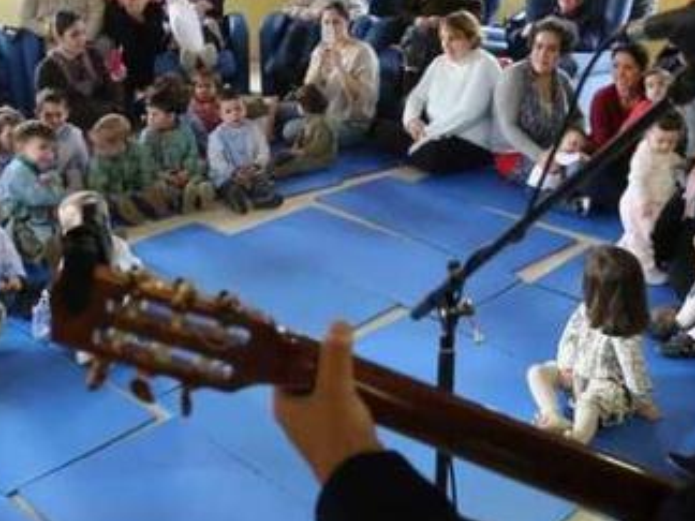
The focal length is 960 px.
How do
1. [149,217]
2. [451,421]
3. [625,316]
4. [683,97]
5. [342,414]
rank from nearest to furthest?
[342,414], [451,421], [683,97], [625,316], [149,217]

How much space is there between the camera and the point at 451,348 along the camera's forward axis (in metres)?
1.72

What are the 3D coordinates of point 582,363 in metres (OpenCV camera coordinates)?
(0.79, 0.34, 3.21)

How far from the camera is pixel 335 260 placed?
447 centimetres

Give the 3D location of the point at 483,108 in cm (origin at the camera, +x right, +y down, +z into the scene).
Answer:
(78, -87, 541)

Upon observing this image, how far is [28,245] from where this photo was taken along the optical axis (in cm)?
437

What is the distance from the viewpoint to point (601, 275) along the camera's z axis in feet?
9.76

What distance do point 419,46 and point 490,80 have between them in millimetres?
1055

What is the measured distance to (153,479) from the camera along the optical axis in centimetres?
299

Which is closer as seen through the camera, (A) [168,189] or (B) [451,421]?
(B) [451,421]

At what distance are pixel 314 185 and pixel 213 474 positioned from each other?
2.73 metres

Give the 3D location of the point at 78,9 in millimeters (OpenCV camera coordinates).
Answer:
(-1763, -1660, 6340)

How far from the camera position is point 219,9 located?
7356 millimetres

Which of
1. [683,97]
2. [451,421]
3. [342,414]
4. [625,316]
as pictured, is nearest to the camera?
[342,414]

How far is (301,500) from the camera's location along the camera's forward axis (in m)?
2.89

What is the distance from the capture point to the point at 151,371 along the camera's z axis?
1.02 m

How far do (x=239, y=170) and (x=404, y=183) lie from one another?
961mm

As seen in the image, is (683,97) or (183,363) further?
(683,97)

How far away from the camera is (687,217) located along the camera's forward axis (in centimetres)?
431

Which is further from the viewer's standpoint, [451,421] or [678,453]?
[678,453]

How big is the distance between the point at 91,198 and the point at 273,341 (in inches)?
124

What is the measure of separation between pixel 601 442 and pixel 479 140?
2648mm

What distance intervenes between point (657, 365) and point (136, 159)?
9.35 ft
